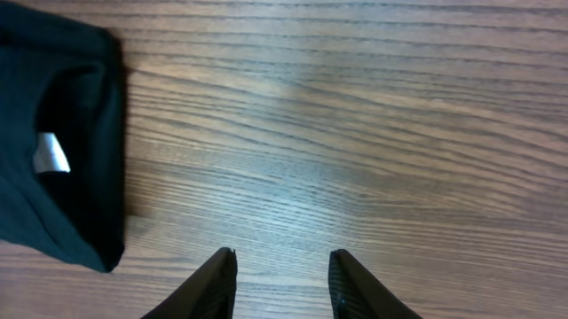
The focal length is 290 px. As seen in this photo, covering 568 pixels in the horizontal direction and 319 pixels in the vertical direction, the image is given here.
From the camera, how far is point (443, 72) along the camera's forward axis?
0.554 feet

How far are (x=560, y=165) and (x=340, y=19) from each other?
16.8 cm

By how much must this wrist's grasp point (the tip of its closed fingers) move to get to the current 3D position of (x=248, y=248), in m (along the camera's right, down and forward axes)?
(-0.027, 0.040, 0.145)

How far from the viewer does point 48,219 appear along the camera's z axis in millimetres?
212

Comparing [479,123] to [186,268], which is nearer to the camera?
[479,123]

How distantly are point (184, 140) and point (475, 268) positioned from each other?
24.2 cm

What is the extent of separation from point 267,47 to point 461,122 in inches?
5.09

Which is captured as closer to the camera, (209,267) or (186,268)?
(209,267)

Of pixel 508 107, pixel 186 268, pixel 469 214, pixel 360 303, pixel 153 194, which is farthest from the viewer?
pixel 186 268

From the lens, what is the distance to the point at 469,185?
195 millimetres

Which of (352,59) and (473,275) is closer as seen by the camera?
(352,59)

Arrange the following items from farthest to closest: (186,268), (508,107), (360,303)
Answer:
(186,268) → (508,107) → (360,303)

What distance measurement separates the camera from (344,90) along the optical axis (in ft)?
0.590

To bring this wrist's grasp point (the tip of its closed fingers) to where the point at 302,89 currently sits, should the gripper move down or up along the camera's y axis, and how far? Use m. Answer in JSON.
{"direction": "up", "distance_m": 0.079}

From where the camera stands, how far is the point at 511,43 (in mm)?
159

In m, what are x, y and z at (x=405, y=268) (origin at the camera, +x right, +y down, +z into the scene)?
(0.099, 0.089, 0.229)

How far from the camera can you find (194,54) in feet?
0.597

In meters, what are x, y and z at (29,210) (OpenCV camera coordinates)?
(-0.188, 0.039, 0.213)

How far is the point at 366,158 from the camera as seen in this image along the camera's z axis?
0.196 m

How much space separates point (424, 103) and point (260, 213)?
13.8 cm

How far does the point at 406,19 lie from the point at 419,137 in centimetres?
7.2

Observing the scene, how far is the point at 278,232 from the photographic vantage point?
0.754ft

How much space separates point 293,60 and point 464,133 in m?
0.118

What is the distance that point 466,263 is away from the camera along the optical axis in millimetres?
220

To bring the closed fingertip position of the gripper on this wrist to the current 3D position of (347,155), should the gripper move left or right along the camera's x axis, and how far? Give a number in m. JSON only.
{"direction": "right", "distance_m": 0.045}

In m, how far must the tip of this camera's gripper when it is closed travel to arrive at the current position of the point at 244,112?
0.121

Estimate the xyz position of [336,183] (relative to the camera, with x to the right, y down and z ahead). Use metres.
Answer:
(0.040, 0.018, 0.206)
